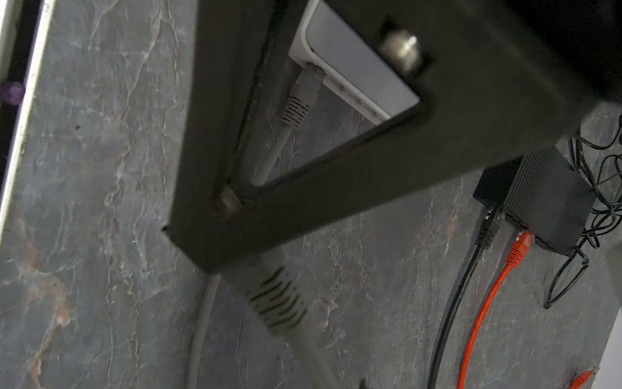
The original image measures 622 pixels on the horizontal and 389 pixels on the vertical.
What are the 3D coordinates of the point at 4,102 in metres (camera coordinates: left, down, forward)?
(0.131, -0.037, 0.159)

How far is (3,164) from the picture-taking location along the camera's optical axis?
0.16m

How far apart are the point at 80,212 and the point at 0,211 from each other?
31mm

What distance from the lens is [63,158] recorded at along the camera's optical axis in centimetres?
17.2

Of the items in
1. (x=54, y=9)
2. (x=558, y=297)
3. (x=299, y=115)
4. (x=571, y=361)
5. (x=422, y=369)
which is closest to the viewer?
(x=54, y=9)

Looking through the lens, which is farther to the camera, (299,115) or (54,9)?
(299,115)

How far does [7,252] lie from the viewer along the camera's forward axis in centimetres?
16.8

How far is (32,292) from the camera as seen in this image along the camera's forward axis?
0.579 ft

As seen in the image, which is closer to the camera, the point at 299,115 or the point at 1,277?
the point at 1,277

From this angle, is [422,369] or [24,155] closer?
[24,155]

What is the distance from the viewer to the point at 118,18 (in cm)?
17.2

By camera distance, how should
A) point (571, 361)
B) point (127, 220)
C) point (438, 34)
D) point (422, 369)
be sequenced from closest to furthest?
point (438, 34) < point (127, 220) < point (422, 369) < point (571, 361)

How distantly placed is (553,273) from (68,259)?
18.13 inches

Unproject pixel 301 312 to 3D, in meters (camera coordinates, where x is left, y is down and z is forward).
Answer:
(0.002, 0.028, 0.097)

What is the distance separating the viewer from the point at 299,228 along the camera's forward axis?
7.8 centimetres

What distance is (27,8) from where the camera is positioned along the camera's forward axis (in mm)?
157

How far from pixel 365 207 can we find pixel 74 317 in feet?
0.60

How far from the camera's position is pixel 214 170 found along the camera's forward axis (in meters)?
0.08

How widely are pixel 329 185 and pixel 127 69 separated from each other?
5.93 inches

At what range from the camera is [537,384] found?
46.7 cm

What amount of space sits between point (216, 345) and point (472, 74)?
0.728 ft

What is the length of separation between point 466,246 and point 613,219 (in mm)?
267

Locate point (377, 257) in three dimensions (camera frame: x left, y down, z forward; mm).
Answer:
(-49, 44, 287)
